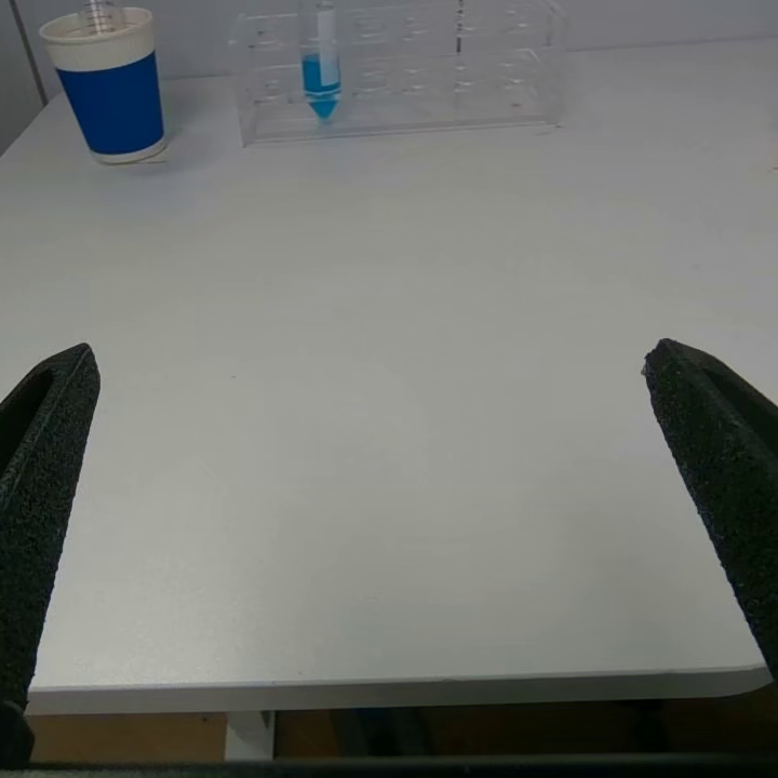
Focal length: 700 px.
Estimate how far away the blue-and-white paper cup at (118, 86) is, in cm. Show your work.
Real span ~ 6.4 cm
Opposite edges: (66, 92), (158, 82)
Span in the image = sqrt((158 - 66)**2 + (92 - 82)**2) = 93 px
Depth = focal length * real span / span in the image = 700 * 6.4 / 93 = 48.2 cm
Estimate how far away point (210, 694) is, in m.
0.221
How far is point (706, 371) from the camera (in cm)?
10.5
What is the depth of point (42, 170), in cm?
52.4
